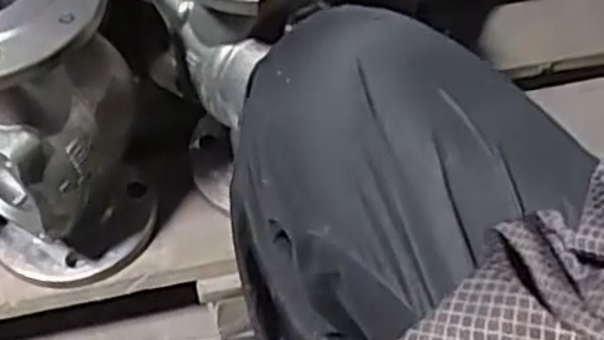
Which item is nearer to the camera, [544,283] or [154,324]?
[544,283]

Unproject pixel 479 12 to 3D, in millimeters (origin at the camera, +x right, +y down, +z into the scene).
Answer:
(195, -176, 944)

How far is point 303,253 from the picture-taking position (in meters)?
0.444

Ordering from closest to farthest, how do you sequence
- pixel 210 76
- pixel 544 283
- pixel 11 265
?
pixel 544 283, pixel 210 76, pixel 11 265

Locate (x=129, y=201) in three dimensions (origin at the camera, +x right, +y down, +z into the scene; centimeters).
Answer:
(-16.1, 2.9, 75.8)

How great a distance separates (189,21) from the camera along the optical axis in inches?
26.15

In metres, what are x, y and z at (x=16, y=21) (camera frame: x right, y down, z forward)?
(-0.185, -0.096, 0.521)

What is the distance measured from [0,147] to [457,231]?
1.087ft

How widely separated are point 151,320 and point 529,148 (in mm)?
502

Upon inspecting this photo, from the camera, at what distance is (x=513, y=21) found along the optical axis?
3.068ft

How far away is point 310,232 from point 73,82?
0.270 metres

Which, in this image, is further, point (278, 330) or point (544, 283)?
point (278, 330)

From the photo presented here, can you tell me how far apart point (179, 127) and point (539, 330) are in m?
0.651

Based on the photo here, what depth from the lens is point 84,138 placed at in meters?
0.621

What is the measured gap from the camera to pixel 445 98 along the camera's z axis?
1.346 ft

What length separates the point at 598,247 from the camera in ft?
0.834

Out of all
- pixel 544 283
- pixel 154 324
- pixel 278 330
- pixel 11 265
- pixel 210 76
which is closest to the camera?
pixel 544 283

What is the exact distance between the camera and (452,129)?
1.342ft

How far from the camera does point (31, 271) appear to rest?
2.367ft

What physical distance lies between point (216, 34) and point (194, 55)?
0.044 meters

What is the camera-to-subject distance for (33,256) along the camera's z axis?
28.46 inches

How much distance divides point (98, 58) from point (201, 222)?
209 millimetres
